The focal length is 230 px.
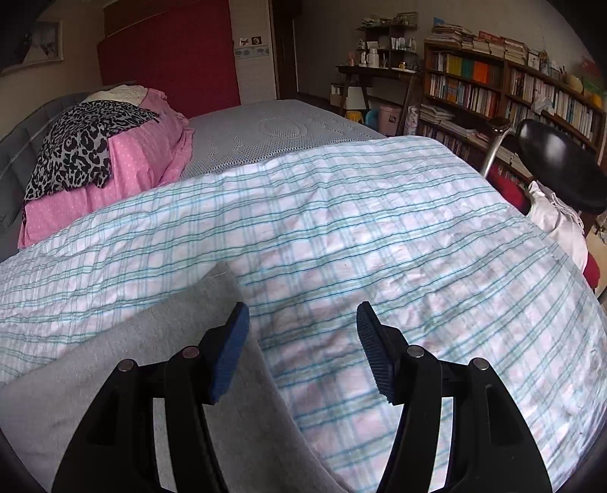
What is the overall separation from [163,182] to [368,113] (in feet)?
8.556

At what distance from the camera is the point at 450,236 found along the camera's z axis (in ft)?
0.767

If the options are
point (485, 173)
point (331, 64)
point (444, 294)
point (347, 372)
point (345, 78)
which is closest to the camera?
point (347, 372)

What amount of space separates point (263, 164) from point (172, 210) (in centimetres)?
15.0

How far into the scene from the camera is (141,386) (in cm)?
5.5

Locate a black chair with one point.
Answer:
(558, 170)

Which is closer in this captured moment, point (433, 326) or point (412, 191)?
point (433, 326)

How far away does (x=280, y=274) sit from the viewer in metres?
0.218

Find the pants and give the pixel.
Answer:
[151,335]

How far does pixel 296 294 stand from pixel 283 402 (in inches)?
3.89

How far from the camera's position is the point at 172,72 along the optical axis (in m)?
1.949

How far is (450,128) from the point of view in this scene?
4.802 ft

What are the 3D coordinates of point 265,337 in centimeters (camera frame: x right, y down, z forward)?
(-2.8, 7.2, 17.7)

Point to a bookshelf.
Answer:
(511, 94)

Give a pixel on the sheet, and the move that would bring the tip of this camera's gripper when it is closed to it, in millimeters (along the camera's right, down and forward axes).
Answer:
[379,235], offset (84, -50, 113)

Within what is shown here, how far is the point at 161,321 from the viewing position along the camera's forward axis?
17.9 cm

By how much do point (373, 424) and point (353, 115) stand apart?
10.390 feet

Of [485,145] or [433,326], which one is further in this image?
[485,145]

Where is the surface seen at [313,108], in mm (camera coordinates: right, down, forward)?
(103, -1101, 1596)

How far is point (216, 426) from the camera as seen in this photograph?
11.4 centimetres

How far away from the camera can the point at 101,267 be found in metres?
0.226
